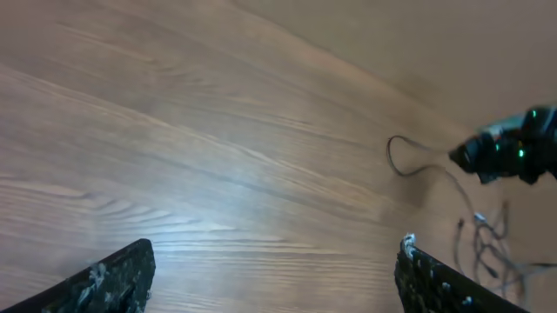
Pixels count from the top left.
Operator: The point at (476, 32) is how far from the camera? In cm, please. Just the number.
Robot: 68.9
Operator: distance from the point at (311, 176) to the point at (87, 88)? In cm, please. Just the number.
Robot: 46.5
Operator: Give the 3D distance separating the point at (469, 145) and the point at (345, 200). In cm, please. Just the number.
Robot: 29.0
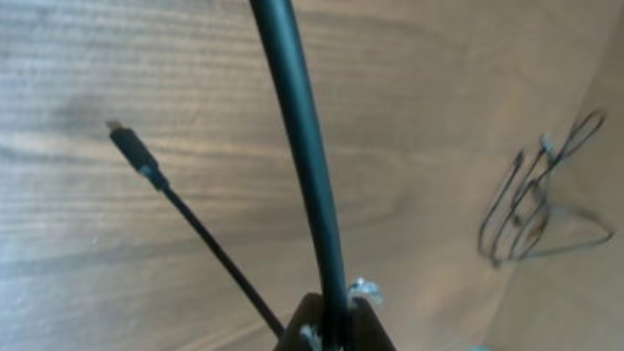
Operator: The point at (517, 5) is how far from the camera? In cm, please. Just the number.
Robot: 52.4
Operator: distance from the point at (101, 314) to the point at (591, 36)? In cm, please. Just the number.
Robot: 80.3
Operator: Give the 3D distance separating the point at (517, 5) and the point at (454, 83). In cm, please. Just the number.
Robot: 13.7
